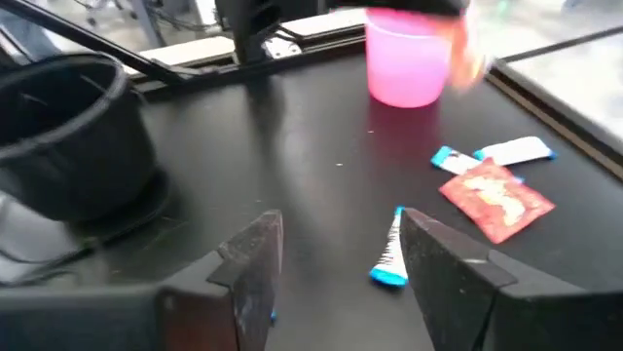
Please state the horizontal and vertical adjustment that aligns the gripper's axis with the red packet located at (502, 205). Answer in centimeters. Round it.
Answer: Right 19 cm and down 10 cm.
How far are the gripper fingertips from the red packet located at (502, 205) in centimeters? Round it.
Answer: Around 30 cm.
